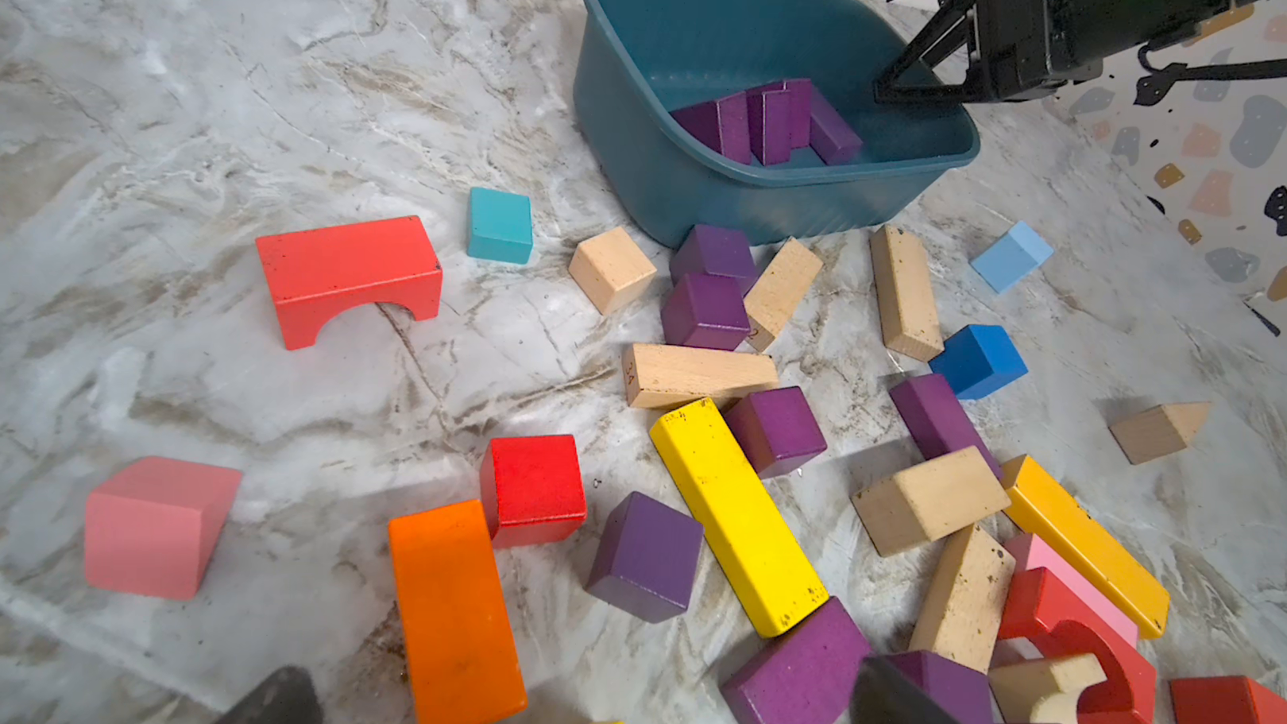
### If this photo were flipped horizontally, left to right, would the orange bar seen at (459, 640) be on the right or left side of the yellow bar seen at (777, 584)?
right

### If you spun the picture half a turn, which of the purple bar seen at (936, 419) or the yellow bar seen at (777, 584) would sit lower in the frame?
the purple bar

### If pixel size alone were used to judge real size, would that method overestimate or underestimate the teal cube seen at (496, 211) relative to the orange bar seen at (459, 640)?
underestimate

### Turn the image a quarter turn anticlockwise: which of the teal cube seen at (496, 211) or the yellow bar seen at (777, 584) is then nearer the right-hand edge?
the yellow bar

### A sideways reach starts at the yellow bar seen at (777, 584) and ends at the teal cube seen at (496, 211). Which image direction is that, right or left?
left

### If this photo were rotated a quarter turn clockwise, which part would the purple bar seen at (936, 419) end up in, top or bottom?
bottom

